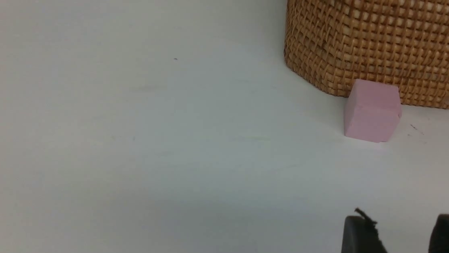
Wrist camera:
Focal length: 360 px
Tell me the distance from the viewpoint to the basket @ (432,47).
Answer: Roughly 11.5 inches.
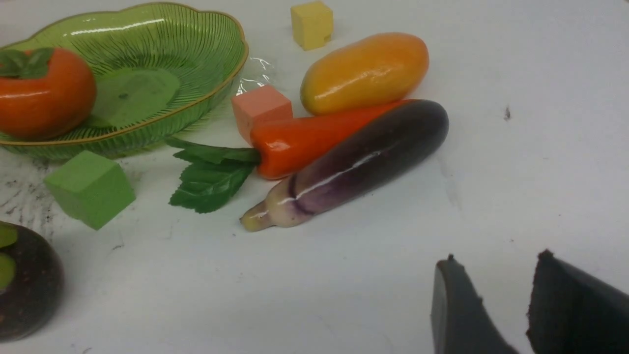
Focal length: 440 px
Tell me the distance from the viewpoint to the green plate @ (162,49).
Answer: Roughly 19.0 inches.
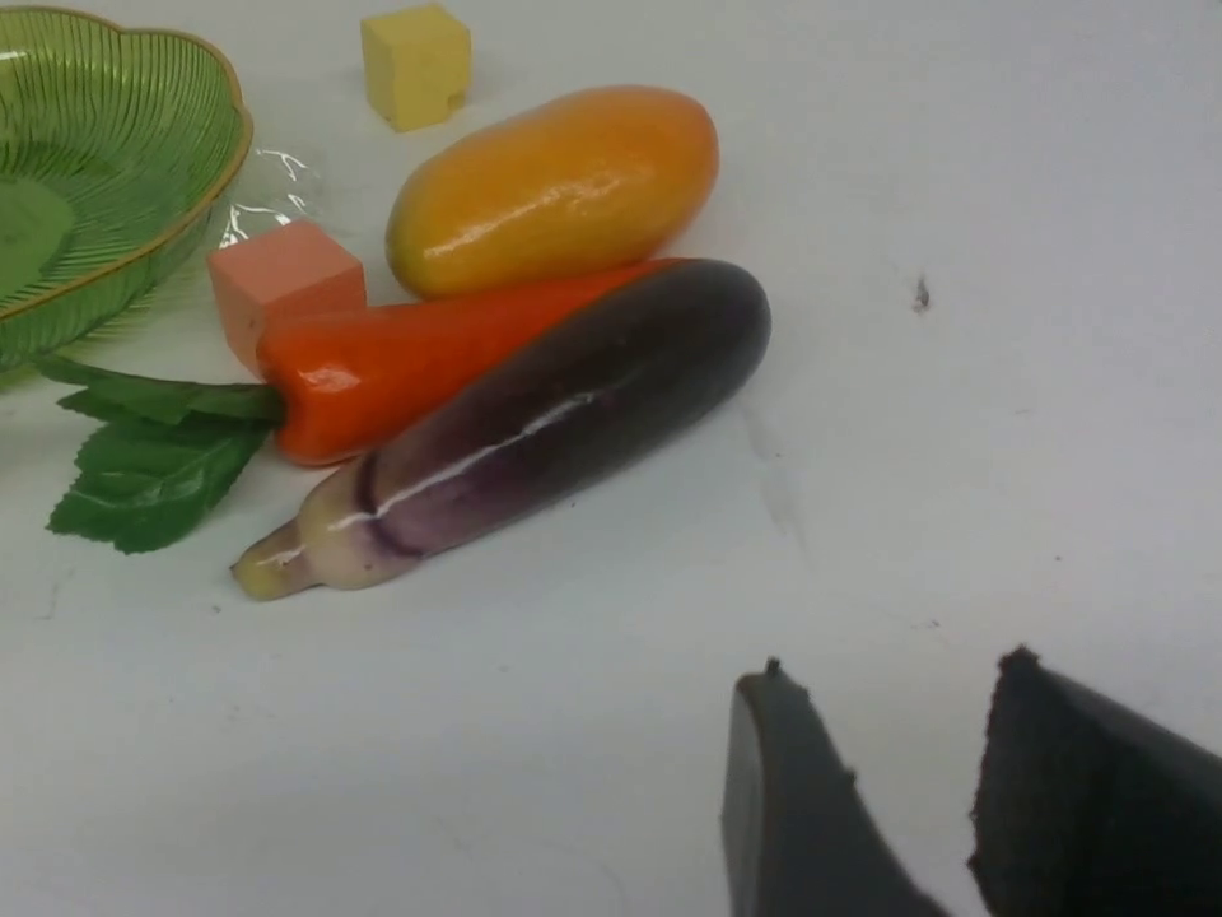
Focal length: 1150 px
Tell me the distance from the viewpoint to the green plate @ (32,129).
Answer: Roughly 19.0 inches.
